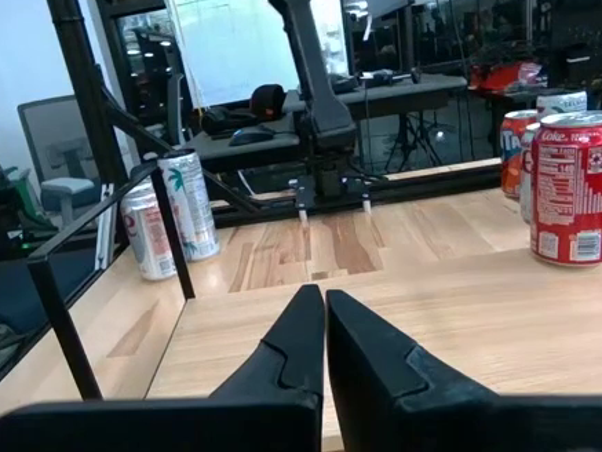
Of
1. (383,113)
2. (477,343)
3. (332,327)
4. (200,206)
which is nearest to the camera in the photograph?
(332,327)

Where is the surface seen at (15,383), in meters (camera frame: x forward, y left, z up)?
(0.423, 0.278, -0.154)

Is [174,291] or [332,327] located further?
[174,291]

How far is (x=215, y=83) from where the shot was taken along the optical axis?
3.31 meters

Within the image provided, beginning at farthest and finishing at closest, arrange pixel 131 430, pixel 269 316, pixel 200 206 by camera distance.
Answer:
pixel 200 206, pixel 269 316, pixel 131 430

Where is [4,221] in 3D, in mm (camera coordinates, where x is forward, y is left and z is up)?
(790, 537, 9)

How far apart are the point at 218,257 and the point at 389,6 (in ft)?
3.19

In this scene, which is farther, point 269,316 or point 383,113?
point 383,113

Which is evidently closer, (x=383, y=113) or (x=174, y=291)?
(x=174, y=291)

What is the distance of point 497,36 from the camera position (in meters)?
2.81

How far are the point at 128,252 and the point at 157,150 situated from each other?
17.5cm

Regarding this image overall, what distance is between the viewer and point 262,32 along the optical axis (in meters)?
3.16

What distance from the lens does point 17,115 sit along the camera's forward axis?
117.39 inches

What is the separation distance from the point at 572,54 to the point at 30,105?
10.866ft

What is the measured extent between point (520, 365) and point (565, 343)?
0.130ft

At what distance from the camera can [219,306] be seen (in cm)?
41.6

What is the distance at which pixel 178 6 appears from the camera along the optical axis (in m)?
3.15

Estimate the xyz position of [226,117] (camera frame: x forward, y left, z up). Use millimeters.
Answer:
(1481, 248, 358)

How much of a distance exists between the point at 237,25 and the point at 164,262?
296.4cm

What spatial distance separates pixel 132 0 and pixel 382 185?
341.1 cm

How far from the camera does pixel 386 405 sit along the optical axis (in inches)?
2.42

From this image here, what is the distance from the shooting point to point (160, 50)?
340.2 cm

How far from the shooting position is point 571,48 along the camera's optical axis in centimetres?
238.8
